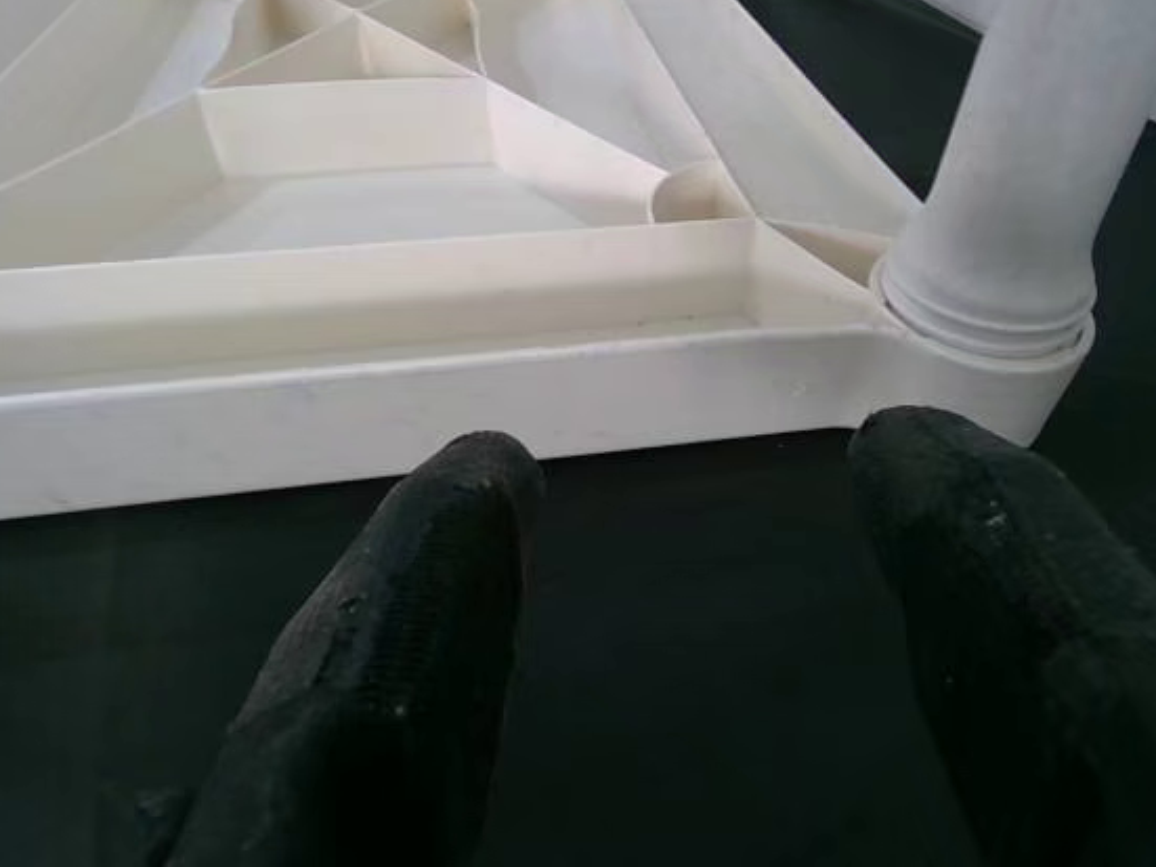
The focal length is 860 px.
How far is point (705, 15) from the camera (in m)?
0.411
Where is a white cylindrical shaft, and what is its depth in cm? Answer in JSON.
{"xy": [989, 273], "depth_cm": 19.7}
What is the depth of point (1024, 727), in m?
0.062
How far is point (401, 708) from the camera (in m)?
0.060
